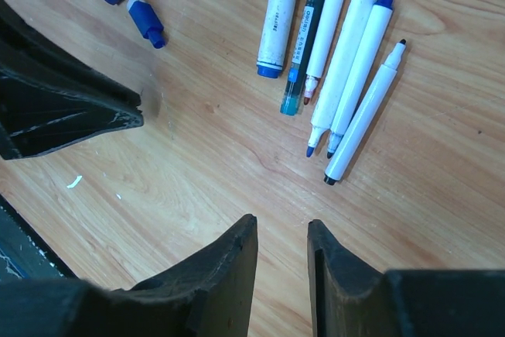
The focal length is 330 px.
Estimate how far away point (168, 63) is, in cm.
24.6
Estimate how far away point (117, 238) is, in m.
0.32
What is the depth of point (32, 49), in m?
0.19
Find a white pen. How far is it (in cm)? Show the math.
Location: (387, 71)
Edges: (328, 183), (404, 39)
Apparent size = √((404 - 328)² + (183 - 39)²) = 163 px
Actual size ≈ 8.4 cm
Distance from the camera = focal length · actual size / apparent size = 330 · 8.4 / 163 = 17.0 cm
